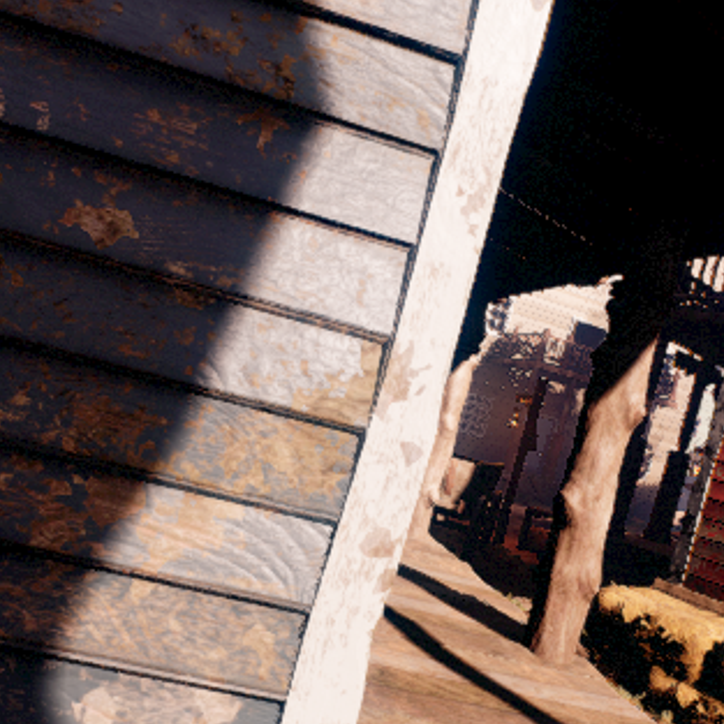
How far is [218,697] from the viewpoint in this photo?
1.62 meters

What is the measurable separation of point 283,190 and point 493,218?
4.48 m

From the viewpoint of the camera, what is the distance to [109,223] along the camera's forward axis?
5.12ft

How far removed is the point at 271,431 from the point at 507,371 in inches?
1092

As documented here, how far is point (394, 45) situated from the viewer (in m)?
1.69

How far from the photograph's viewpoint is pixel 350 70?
5.47ft

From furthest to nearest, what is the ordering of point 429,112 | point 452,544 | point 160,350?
1. point 452,544
2. point 429,112
3. point 160,350

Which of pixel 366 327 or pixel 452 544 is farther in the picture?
pixel 452 544

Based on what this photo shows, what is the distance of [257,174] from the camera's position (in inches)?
63.8

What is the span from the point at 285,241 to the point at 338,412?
1.30ft

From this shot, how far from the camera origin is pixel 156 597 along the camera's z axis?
159 cm

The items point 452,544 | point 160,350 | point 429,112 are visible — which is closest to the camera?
point 160,350

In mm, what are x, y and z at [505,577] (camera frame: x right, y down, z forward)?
(2129, 3271, 11174)

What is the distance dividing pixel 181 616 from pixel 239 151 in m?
1.03

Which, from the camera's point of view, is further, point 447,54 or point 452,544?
point 452,544

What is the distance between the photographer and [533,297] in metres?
29.0

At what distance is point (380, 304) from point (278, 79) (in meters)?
0.53

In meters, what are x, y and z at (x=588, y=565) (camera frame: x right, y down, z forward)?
(1.23, 1.13, 4.10)

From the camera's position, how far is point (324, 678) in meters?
1.63

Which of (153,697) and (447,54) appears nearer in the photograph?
(153,697)

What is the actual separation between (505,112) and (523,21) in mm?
201

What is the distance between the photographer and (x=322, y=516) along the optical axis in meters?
1.65

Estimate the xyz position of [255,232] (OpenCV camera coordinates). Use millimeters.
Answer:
(-238, -280, 1629)
